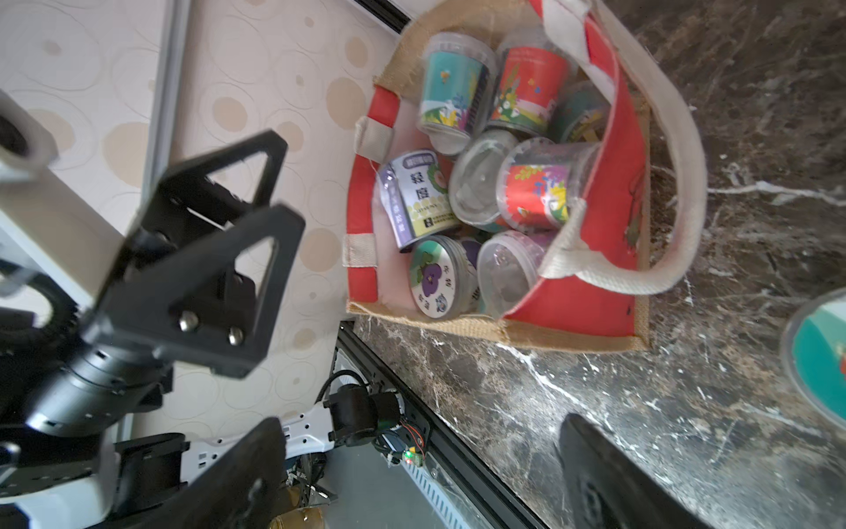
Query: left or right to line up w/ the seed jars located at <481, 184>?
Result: Right
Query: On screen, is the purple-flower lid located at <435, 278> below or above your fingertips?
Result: Above
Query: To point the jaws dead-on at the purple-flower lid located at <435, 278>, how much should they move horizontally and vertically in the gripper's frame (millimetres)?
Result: 12 millimeters right / 61 millimeters down
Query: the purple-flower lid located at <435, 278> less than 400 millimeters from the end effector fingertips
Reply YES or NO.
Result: YES
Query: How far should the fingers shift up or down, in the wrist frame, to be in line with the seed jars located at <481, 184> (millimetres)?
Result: 26 millimeters up
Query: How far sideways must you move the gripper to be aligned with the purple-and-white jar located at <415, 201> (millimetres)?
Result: 8 millimeters left
